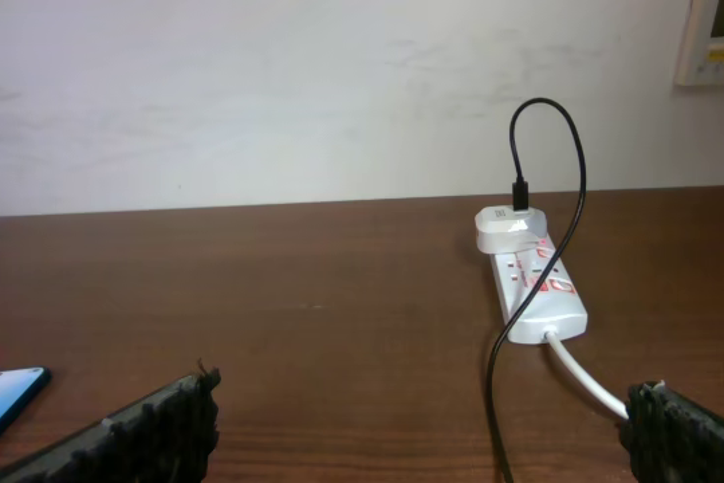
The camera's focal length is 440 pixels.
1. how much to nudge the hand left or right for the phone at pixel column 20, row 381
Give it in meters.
left 0.314
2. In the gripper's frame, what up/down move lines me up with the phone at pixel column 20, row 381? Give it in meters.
down 0.167
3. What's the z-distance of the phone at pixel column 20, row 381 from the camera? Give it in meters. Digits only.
0.335
